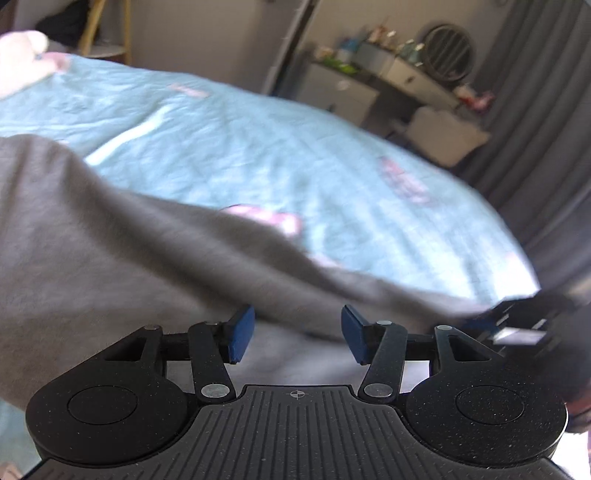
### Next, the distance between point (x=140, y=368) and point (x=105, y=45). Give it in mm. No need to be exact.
about 2027 millimetres

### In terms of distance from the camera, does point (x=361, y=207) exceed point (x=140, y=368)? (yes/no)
yes

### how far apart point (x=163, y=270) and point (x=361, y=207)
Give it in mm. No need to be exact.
about 265 millimetres

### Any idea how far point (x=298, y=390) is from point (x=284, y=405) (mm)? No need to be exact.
about 7 millimetres

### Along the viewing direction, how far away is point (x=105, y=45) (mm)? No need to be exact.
about 1092 millimetres

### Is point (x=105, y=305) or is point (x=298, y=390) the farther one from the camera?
point (x=105, y=305)

